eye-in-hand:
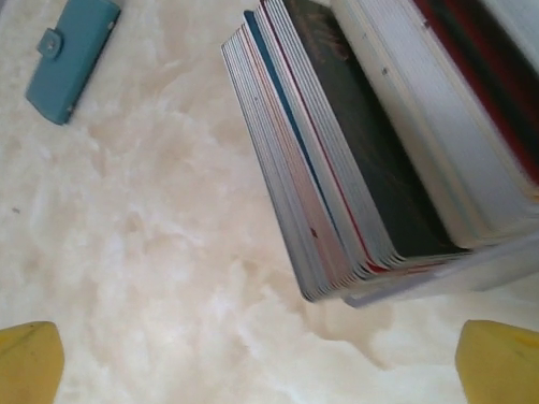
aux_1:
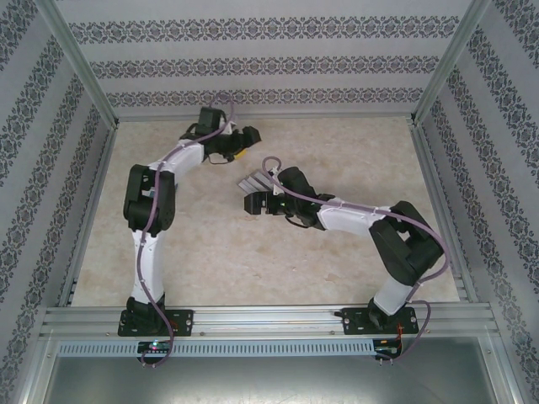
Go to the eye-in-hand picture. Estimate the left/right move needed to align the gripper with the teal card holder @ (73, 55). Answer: It's 14.4 cm to the left.
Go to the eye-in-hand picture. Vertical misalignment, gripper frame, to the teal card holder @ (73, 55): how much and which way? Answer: About 1.9 cm up.
